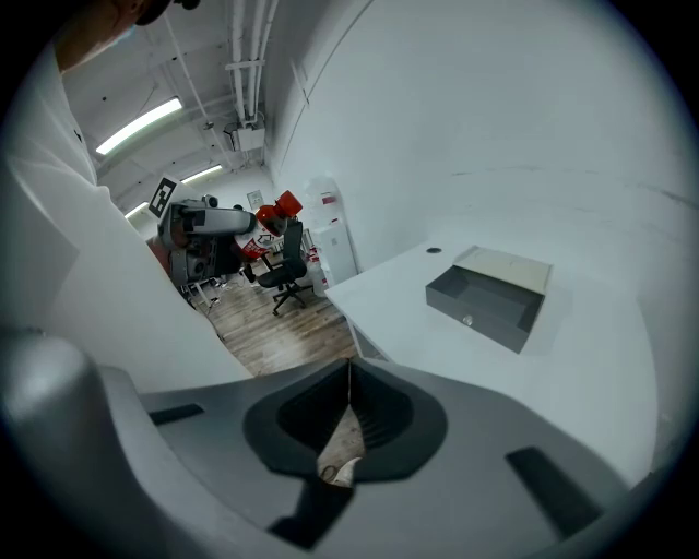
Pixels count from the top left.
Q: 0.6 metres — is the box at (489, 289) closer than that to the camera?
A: Yes
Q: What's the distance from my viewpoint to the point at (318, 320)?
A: 1.47 metres
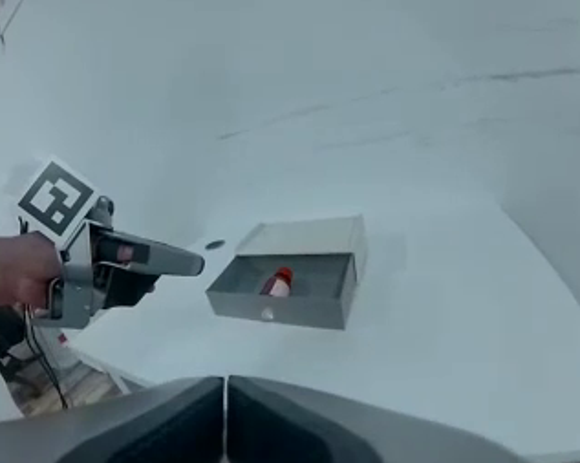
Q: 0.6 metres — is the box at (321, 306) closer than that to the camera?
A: Yes
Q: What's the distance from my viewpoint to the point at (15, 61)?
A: 0.79 metres
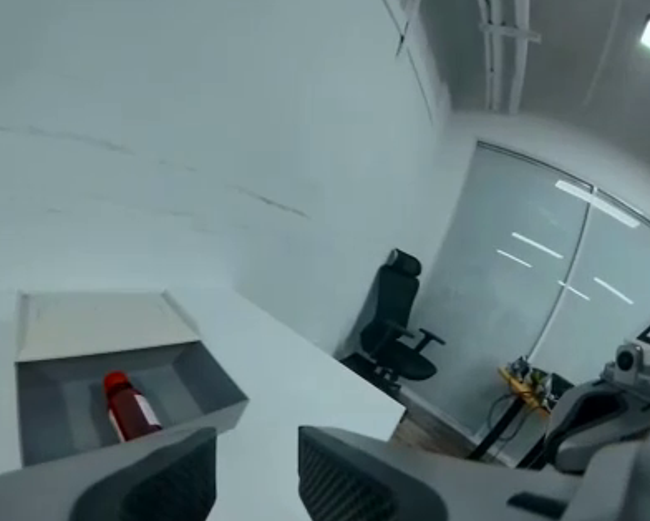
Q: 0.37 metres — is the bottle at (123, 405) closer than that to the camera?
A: Yes
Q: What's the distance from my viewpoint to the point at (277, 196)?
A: 0.77 metres
